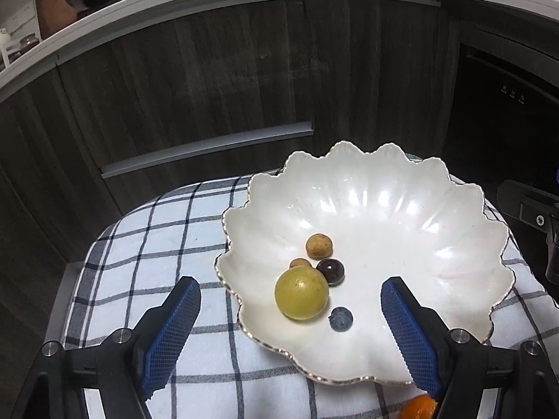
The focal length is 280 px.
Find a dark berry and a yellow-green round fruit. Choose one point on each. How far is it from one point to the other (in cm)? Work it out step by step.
Dark berry: at (330, 267), depth: about 26.0 cm
Yellow-green round fruit: at (302, 287), depth: about 22.4 cm
Difference in the image plane: about 2.9 cm
Depth difference = 26.0 - 22.4 = 3.6 cm
Straight-line distance = sqrt(difference in the image plane^2 + depth difference^2) = sqrt(2.9^2 + 3.6^2) = 4.6 cm
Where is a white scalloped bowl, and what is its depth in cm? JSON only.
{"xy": [395, 216], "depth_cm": 32.8}
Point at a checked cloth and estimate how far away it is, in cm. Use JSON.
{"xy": [234, 402], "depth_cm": 19.3}
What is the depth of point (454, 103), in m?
0.631
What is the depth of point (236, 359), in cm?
22.3
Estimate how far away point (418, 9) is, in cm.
49.7
